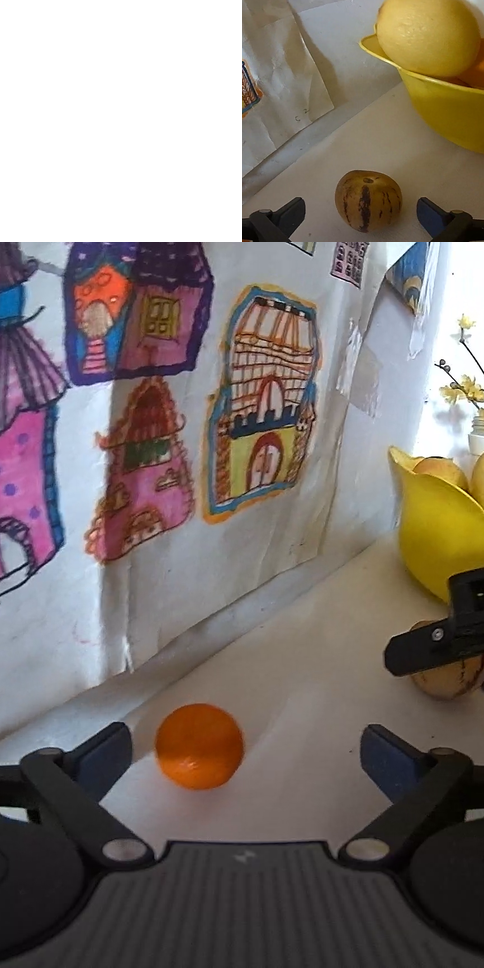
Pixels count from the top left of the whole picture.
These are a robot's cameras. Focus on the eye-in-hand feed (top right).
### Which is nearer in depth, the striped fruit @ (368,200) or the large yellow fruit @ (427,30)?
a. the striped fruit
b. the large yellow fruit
b

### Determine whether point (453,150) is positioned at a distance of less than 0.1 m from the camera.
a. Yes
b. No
b

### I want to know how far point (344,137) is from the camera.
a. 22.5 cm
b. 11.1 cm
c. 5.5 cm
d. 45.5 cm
a

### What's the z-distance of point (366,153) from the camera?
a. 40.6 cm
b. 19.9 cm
b

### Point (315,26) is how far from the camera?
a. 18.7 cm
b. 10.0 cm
a

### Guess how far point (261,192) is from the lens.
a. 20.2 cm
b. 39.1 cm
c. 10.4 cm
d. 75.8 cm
a

